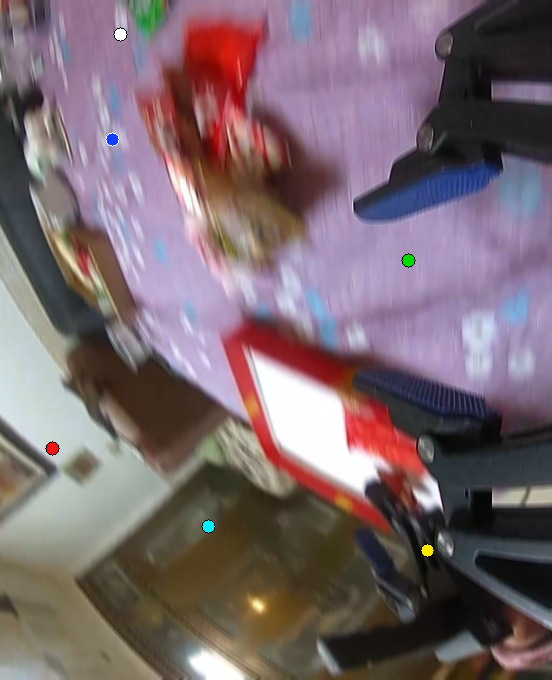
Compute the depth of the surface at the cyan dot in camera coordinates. 294.8 centimetres
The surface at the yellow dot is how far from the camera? 16.7 centimetres
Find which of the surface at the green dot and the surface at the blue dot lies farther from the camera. the surface at the blue dot
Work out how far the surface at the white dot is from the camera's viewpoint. 17.8 centimetres
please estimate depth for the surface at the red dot 195.3 centimetres
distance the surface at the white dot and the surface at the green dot 29.9 centimetres
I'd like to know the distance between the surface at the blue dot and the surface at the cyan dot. 340.3 centimetres
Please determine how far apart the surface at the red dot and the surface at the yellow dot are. 254.1 centimetres
